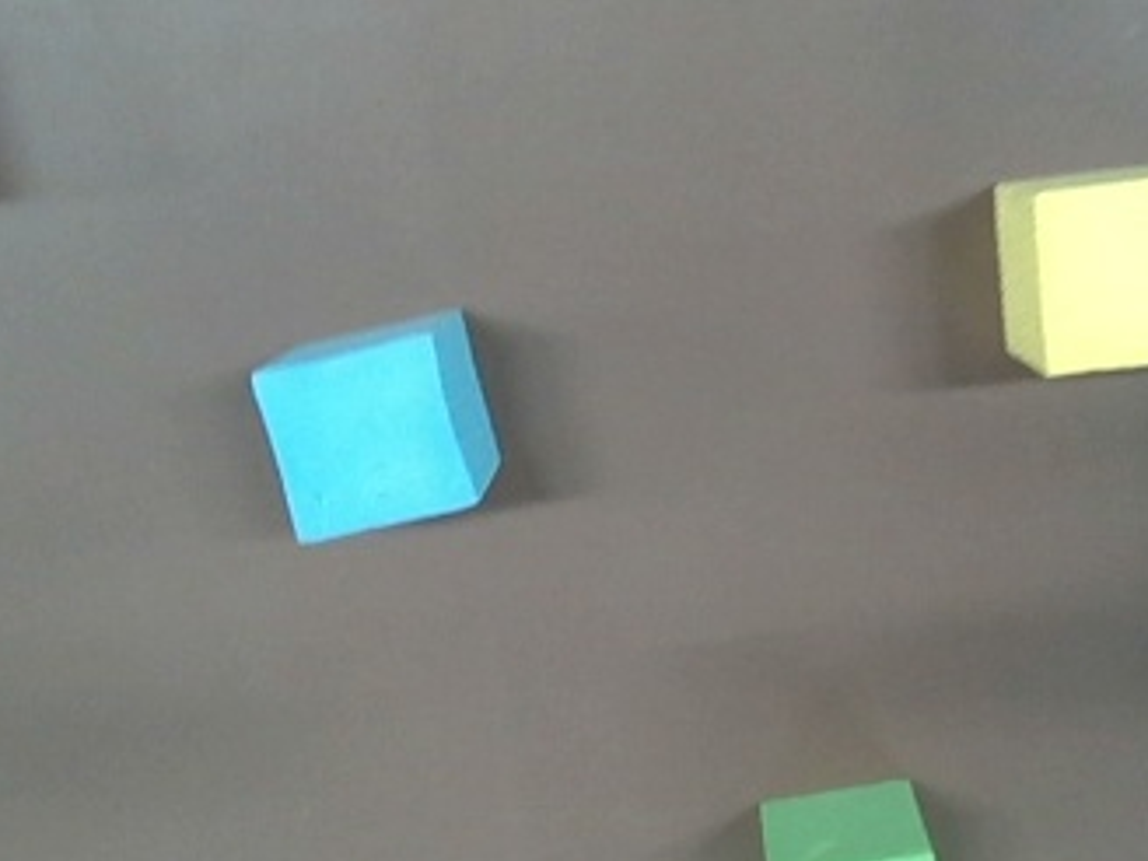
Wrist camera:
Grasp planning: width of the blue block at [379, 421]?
7.3 centimeters
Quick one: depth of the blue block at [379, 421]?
44.3 centimeters
